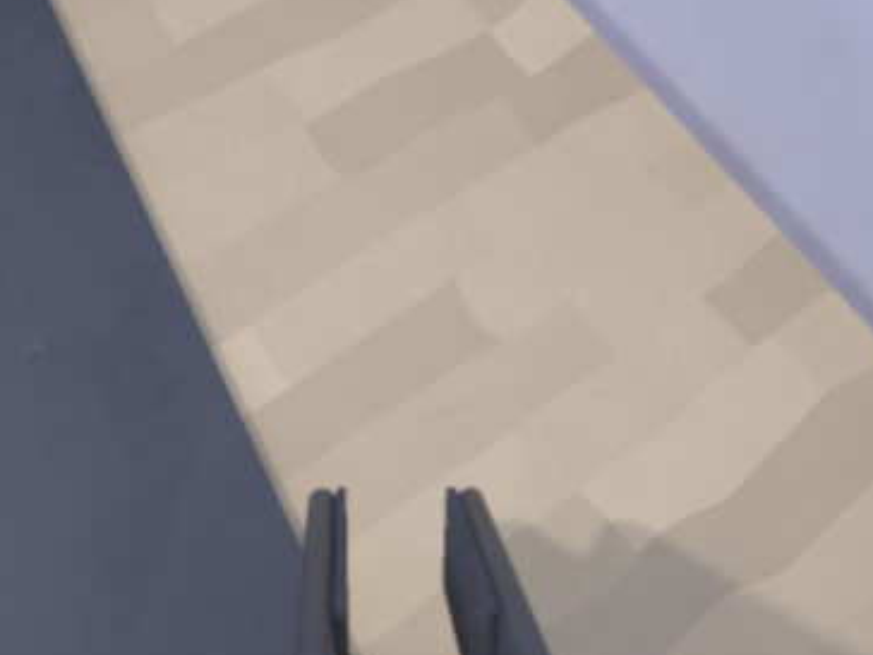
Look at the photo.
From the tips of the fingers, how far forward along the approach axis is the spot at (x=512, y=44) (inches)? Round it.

roughly 5 inches

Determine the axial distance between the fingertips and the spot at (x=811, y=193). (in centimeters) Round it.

roughly 17 centimeters

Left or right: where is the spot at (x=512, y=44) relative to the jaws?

right

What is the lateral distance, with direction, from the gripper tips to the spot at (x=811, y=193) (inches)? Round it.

7 inches right

